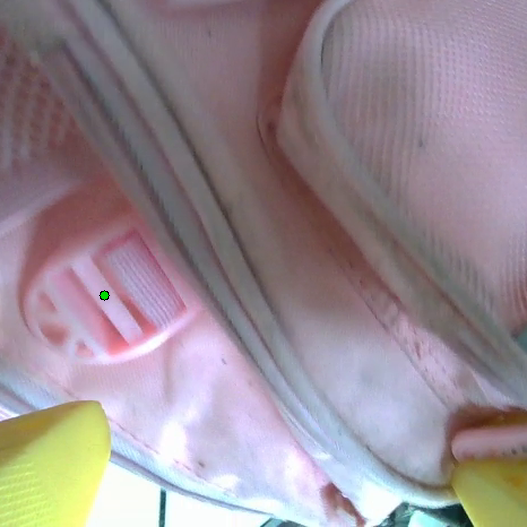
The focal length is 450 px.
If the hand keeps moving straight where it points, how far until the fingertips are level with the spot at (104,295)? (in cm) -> 1.9 cm forward.
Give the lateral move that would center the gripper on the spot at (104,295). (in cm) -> 5.1 cm to the left or so.
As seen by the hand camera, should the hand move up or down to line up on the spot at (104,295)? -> I'd say up.
